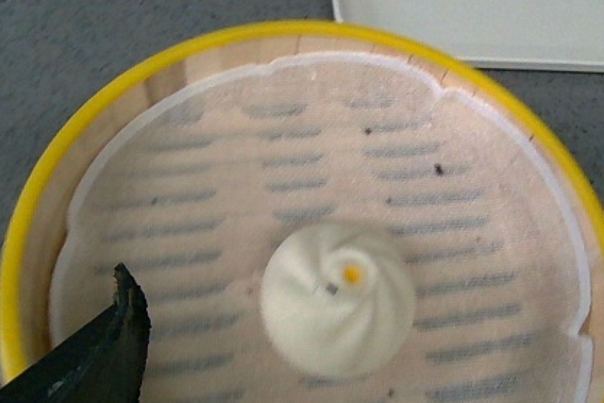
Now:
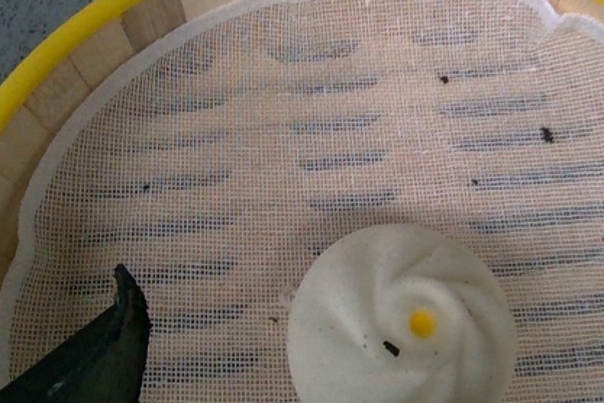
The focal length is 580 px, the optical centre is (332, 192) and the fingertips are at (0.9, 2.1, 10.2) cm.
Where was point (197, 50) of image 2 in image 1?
[192, 106]
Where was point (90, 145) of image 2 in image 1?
[115, 170]
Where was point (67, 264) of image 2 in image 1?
[98, 252]
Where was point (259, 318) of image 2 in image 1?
[239, 290]
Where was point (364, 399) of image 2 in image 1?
[314, 325]
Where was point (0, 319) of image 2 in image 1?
[54, 289]
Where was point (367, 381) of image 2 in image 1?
[315, 313]
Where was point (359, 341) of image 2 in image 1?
[311, 288]
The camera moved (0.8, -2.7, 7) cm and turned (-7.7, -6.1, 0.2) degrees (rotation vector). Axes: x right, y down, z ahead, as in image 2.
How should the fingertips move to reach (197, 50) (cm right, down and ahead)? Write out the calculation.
Same point in image 1: (192, 106)
Lens distortion: small
With the camera's turn undone = (192, 106) rotated by (7.7, 6.1, -0.2) degrees = (252, 27)
Disparity in x = 252 - 197 = 55 px
Pixels from centre = 252 - 332 = -80 px
Depth = (focal length * move right - pixels from centre * move ahead) / disparity = (580 * 0.8 - (-80) * 7) / 55 = (464 - (-560)) / 55 = 1024 / 55 = 18.6 cm
Right of the camera = (x - centre x) * depth / focal length = (197 - 332) * 18.6 / 580 = -4.3 cm
Down from the camera = (y - centre y) * depth / focal length = (50 - 192) * 18.6 / 580 = -4.6 cm
Offset = (right, down, depth) - fingertips = (-4.3, -4.6, 18.6) - (0.9, 2.1, 10.2) = (-5.2, -6.7, 8.4) cm
Between the fingers? no
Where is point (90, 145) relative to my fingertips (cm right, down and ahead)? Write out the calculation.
Same point in image 1: (115, 170)
Lens distortion: small
With the camera's turn undone = (115, 170) rotated by (7.7, 6.1, -0.2) degrees = (180, 94)
Disparity in x = 180 - 90 = 90 px
Pixels from centre = 180 - 332 = -152 px
Depth = (focal length * move right - pixels from centre * move ahead) / disparity = (580 * 0.8 - (-152) * 7) / 90 = (464 - (-1064)) / 90 = 1528 / 90 = 17.0 cm
Right of the camera = (x - centre x) * depth / focal length = (90 - 332) * 17.0 / 580 = -7.1 cm
Down from the camera = (y - centre y) * depth / focal length = (145 - 192) * 17.0 / 580 = -1.4 cm
Offset = (right, down, depth) - fingertips = (-7.1, -1.4, 17.0) - (0.9, 2.1, 10.2) = (-8.0, -3.5, 6.8) cm
Between the fingers? no
